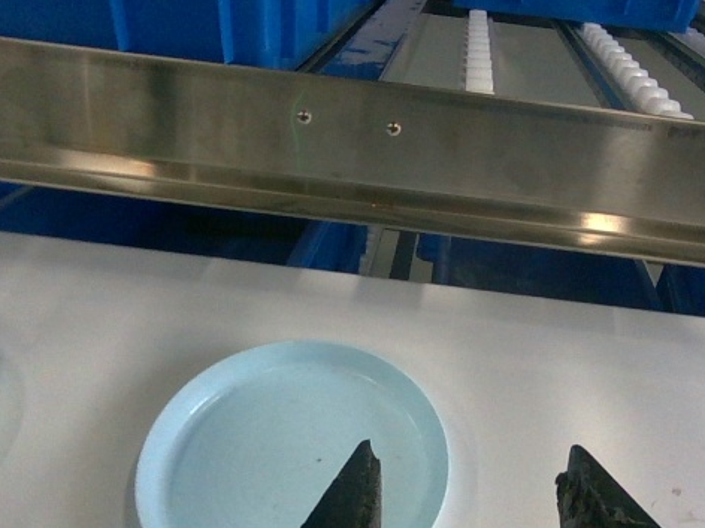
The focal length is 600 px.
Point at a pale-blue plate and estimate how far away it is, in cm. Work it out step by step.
Pixel: (248, 445)
Edge pixels: (138, 510), (438, 418)
Size in pixels = √((438 − 138)² + (510 − 418)²) = 314 px
True size ≈ 18.2 cm
Depth = focal length × true size ÷ size in pixels = 600 × 18.2 ÷ 314 = 34.8 cm
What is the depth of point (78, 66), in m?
0.365
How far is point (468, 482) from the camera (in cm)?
37.6
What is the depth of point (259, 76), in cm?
36.2
